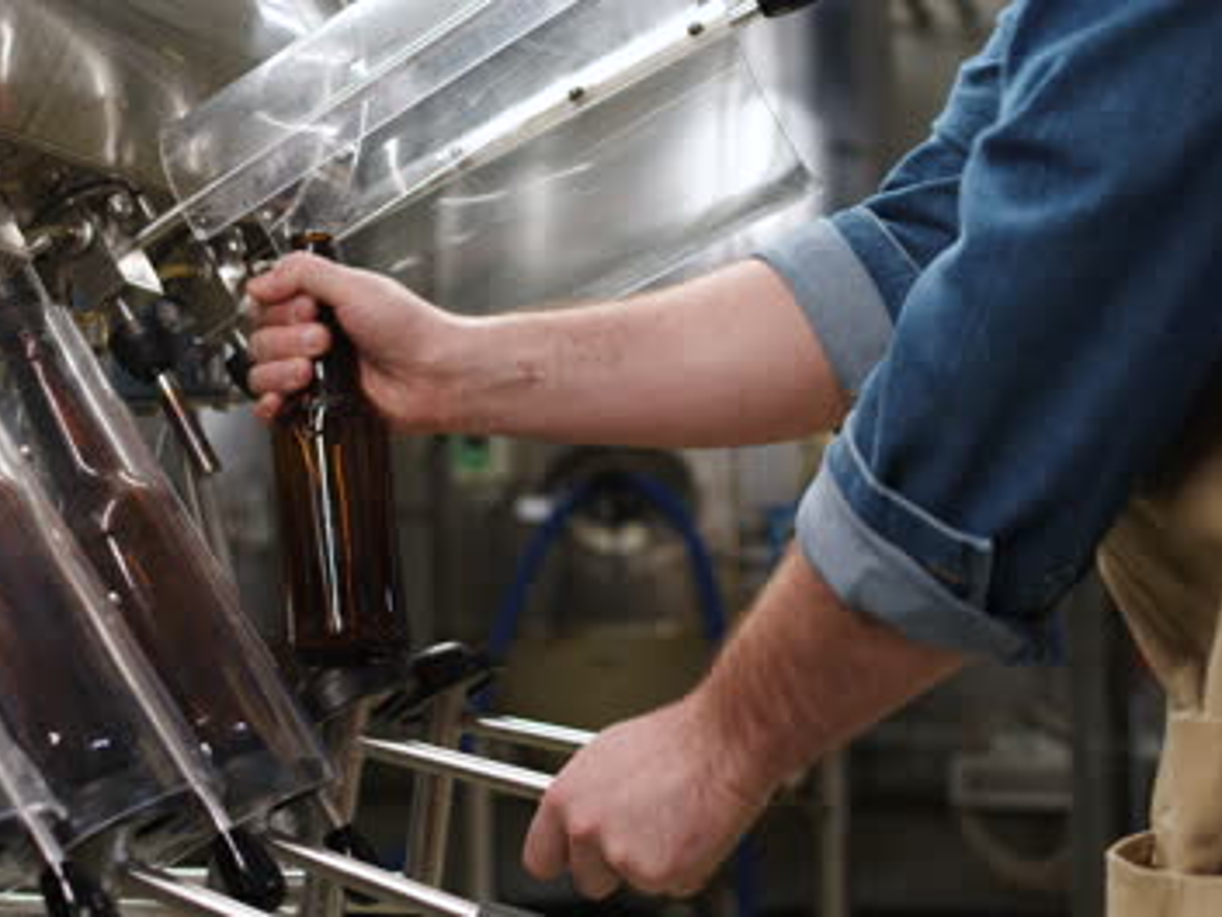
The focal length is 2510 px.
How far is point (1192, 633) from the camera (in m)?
1.180
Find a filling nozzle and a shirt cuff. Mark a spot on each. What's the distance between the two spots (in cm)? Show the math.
Filling nozzle: pixel (154, 369), depth ≈ 146.5 cm
Shirt cuff: pixel (900, 581), depth ≈ 107.4 cm
Gap in the image plane ≈ 37.9 cm
Depth gap = 146.5 - 107.4 = 39.1 cm
Total distance = √(gap in the image plane² + depth gap²) = √(37.9² + 39.1²) = 54.5 cm
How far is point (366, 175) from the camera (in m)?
1.501
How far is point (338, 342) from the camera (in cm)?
142.2
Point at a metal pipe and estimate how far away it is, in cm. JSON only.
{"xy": [459, 765], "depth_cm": 142.6}
